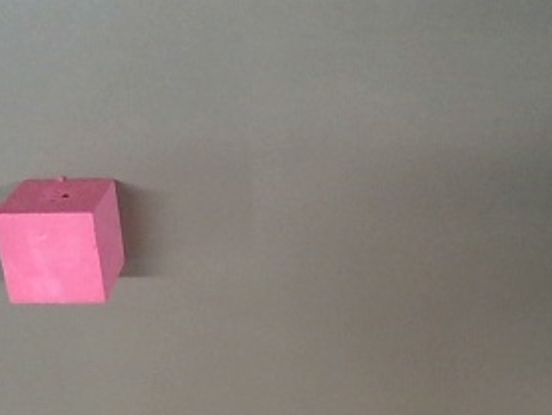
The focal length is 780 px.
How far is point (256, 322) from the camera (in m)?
0.543
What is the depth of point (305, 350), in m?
0.554
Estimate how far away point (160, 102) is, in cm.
47.4
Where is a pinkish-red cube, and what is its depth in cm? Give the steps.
Position in the image: (60, 244)
Edges: (58, 178), (58, 304)
Span in pixels = 304 − 178 = 126 px
Actual span ≈ 8.0 cm
Depth = focal length × actual span / span in pixels = 780 × 8.0 / 126 = 49.5 cm
